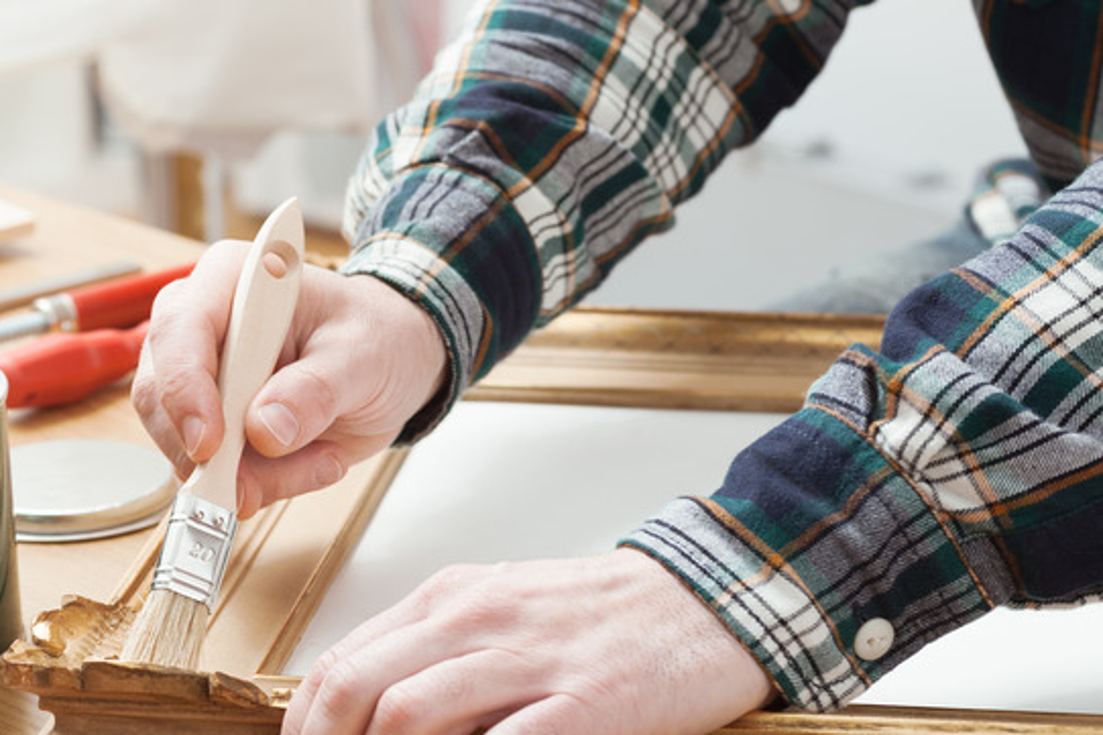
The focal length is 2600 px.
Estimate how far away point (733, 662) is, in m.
0.986
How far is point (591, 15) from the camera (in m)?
1.338
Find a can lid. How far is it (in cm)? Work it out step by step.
Location: (88, 489)
Opposite edges: (13, 493), (176, 483)
Apparent span = √((176 - 13)² + (493 - 483)²) = 163 px
True span ≈ 7.7 cm
Depth = focal length × true span / apparent span = 2600 × 7.7 / 163 = 122.8 cm
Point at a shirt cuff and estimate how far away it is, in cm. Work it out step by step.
Location: (819, 558)
Opposite edges: (676, 501), (953, 628)
Apparent span = √((953 - 676)² + (628 - 501)²) = 305 px
True span ≈ 11.9 cm
Depth = focal length × true span / apparent span = 2600 × 11.9 / 305 = 101.4 cm
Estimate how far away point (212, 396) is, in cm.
107.3
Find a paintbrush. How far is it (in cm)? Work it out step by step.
Location: (220, 475)
Opposite edges: (159, 662), (294, 202)
Apparent span = √((294 - 159)² + (662 - 202)²) = 479 px
True span ≈ 19.7 cm
Depth = focal length × true span / apparent span = 2600 × 19.7 / 479 = 106.9 cm
